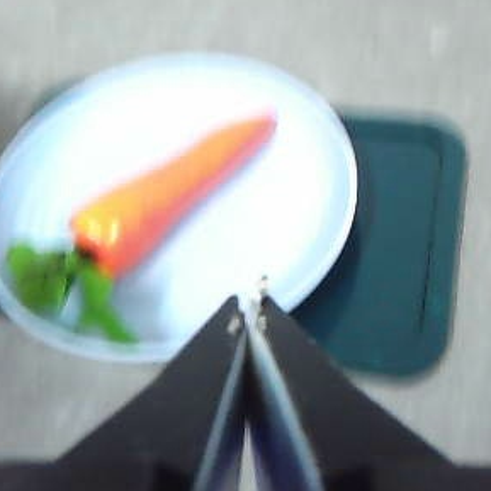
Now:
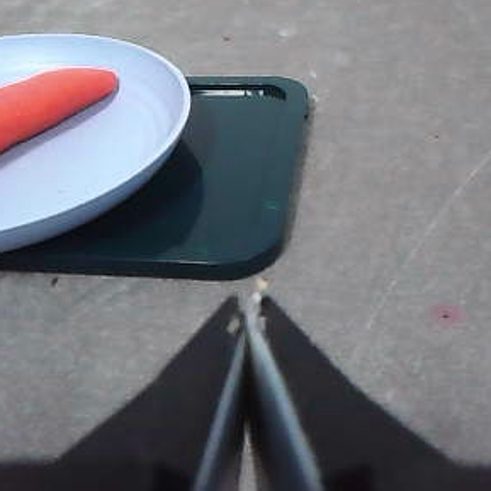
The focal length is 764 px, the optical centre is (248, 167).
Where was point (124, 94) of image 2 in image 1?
[284, 139]
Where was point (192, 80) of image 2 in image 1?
[346, 113]
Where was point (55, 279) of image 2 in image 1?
hidden
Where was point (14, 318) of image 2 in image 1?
hidden
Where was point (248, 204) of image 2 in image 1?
[412, 293]
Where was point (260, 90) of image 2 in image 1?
[416, 132]
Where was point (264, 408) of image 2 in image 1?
on the gripper
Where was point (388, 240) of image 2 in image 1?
out of view
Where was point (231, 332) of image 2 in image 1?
on the gripper
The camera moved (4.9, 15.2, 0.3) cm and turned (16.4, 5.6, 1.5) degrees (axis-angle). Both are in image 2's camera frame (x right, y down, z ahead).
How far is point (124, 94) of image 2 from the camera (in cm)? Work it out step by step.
In image 1: (284, 139)
Lens distortion: small
With the camera's turn undone = (284, 139) rotated by (-16.4, -5.6, -1.5) degrees = (211, 362)
Shift in y = 362 - 94 = 268 px
Pixels from centre = 362 - 167 = 195 px
Depth = (focal length * move down - pixels from centre * move ahead) / shift = (764 * 15.2 - 195 * 0.3) / 268 = (11612.8 - 58.5) / 268 = 11554.3 / 268 = 43.1 cm
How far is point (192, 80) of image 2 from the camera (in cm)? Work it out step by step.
In image 1: (346, 113)
Lens distortion: small
With the camera's turn undone = (346, 113) rotated by (-16.4, -5.6, -1.5) degrees = (273, 332)
Shift in y = 332 - 80 = 252 px
Pixels from centre = 332 - 167 = 165 px
Depth = (focal length * move down - pixels from centre * move ahead) / shift = (764 * 15.2 - 165 * 0.3) / 252 = (11612.8 - 49.5) / 252 = 11563.3 / 252 = 45.9 cm
